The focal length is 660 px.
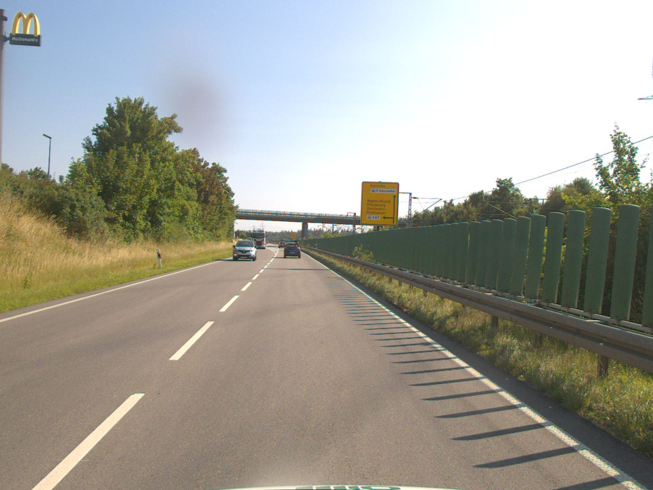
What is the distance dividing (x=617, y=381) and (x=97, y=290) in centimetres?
1567

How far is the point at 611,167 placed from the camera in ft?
40.1

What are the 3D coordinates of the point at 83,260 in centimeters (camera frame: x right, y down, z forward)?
(-1082, 67, 2907)

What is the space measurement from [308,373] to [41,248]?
22.1 m

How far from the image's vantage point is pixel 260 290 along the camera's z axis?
2032cm

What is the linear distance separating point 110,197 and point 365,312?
2681 cm

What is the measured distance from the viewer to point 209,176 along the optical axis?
75387 mm

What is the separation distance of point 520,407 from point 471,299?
559 cm

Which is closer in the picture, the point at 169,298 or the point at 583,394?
the point at 583,394

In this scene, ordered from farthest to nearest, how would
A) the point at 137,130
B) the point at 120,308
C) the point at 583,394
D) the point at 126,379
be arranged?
the point at 137,130 > the point at 120,308 > the point at 126,379 > the point at 583,394

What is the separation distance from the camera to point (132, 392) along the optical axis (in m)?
6.54

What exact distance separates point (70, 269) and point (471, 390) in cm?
1954

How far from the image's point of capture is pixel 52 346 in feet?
30.5

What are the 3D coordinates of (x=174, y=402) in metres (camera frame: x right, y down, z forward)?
(-1.45, 1.43, 6.24)

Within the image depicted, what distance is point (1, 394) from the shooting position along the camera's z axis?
6398 mm

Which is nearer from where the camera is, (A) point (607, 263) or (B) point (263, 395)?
(B) point (263, 395)

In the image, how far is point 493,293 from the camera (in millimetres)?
11523

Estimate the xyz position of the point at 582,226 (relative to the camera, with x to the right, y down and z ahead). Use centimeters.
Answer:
(329, -23, 855)

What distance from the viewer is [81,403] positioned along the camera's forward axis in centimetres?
614

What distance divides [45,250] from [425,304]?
1762 cm

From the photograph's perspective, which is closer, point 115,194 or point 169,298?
point 169,298

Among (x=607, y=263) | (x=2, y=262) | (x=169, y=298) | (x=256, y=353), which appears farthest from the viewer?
(x=2, y=262)

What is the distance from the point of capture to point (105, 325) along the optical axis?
38.3 feet
